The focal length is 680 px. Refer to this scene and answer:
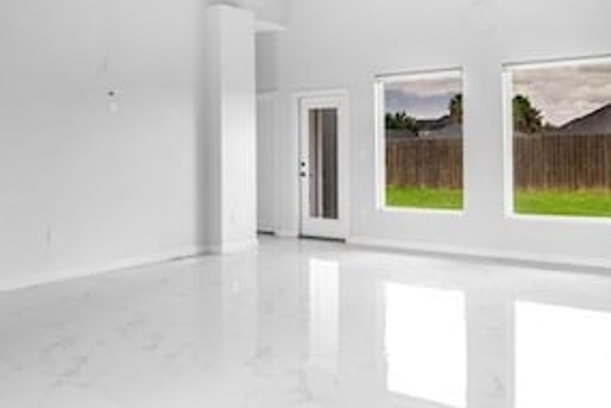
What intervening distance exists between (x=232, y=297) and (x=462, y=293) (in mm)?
1991

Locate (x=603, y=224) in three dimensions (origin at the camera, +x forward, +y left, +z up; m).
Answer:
(7.30, -3.05, -0.18)

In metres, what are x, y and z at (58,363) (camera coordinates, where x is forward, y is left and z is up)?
(4.09, 1.48, -0.94)

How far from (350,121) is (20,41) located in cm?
433

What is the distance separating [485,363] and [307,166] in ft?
18.3

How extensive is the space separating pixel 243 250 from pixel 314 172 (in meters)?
1.81

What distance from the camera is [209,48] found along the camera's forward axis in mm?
7969

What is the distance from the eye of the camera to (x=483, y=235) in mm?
7985

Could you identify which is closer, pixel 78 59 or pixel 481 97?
pixel 78 59

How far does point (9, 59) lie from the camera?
593 cm

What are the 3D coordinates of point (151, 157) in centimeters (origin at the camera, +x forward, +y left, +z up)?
(734, 170, 51)

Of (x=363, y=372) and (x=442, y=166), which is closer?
(x=363, y=372)

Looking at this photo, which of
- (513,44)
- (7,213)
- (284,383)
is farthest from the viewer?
(513,44)

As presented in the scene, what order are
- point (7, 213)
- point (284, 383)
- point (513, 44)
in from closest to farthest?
1. point (284, 383)
2. point (7, 213)
3. point (513, 44)

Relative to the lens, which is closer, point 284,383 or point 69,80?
point 284,383

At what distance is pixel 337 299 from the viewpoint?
5.89 m

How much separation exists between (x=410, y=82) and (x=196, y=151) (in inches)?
112

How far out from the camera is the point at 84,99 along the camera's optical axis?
21.6 feet

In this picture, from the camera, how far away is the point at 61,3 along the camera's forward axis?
6333mm

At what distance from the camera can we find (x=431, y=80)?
8399 mm

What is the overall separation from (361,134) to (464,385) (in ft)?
17.4

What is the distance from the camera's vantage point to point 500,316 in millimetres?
5332

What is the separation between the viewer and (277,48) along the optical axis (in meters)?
9.44
